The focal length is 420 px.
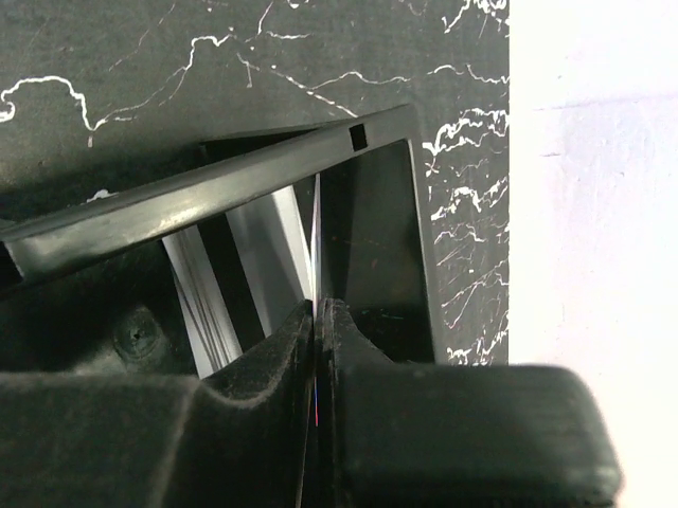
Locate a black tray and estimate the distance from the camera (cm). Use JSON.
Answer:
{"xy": [265, 175], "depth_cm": 9.7}

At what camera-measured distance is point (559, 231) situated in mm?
426

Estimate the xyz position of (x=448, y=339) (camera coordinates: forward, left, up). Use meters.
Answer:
(0.352, -0.092, -0.069)

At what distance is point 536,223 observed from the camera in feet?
1.431

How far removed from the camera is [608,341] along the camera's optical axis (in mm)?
430

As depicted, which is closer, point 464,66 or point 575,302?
point 464,66

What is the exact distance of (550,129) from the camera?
15.84 inches

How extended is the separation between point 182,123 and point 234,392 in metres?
0.127

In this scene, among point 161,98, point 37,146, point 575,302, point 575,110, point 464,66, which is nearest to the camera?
point 37,146

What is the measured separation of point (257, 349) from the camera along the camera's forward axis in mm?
93

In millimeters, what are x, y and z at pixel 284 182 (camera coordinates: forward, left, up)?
(102, 13, 18)

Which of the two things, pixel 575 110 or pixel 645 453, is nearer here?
pixel 575 110

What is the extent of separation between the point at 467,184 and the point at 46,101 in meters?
0.294

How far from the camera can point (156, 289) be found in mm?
158

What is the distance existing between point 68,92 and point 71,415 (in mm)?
137

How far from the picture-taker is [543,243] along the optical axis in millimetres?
439

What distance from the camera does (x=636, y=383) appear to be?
1.394 ft

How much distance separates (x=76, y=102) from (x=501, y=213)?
36.6 centimetres

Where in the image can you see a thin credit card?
(317, 238)
